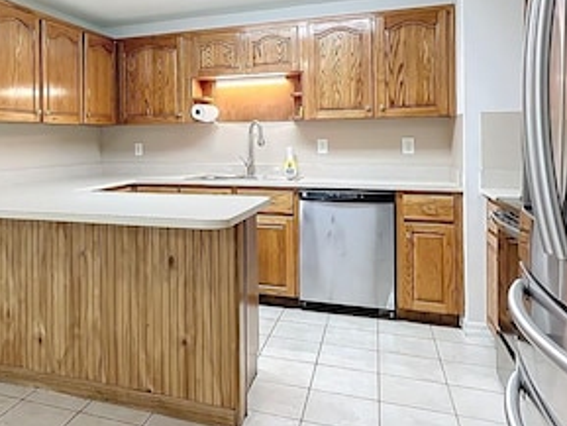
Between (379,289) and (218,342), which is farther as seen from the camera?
(379,289)

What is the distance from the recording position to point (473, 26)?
375 cm

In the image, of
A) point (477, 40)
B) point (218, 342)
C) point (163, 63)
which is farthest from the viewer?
point (163, 63)

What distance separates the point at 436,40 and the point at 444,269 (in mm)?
1608

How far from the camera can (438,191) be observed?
400 centimetres

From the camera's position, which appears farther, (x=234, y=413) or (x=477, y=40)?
(x=477, y=40)

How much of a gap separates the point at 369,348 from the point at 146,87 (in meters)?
2.76

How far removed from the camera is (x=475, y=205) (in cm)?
393

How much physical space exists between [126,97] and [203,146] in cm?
85

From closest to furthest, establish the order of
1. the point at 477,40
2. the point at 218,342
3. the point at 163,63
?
the point at 218,342 < the point at 477,40 < the point at 163,63

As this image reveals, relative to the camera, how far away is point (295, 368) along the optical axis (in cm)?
320

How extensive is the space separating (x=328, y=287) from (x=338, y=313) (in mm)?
204

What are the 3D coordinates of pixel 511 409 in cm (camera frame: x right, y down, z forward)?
(49, 44, 151)

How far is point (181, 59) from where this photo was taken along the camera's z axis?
4.53m

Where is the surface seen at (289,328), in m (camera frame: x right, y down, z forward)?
(-0.02, 0.74, 3.84)

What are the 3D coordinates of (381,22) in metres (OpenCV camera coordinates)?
(0.69, -1.44, 4.14)

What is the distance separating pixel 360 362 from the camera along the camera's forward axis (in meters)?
3.36

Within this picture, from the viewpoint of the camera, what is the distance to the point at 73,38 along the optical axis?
3848 mm

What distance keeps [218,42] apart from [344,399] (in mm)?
2910

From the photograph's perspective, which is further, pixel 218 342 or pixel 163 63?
pixel 163 63

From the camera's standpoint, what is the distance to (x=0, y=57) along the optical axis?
2976 mm

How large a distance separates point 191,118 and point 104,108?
0.77m

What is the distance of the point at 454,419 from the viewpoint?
2.80m
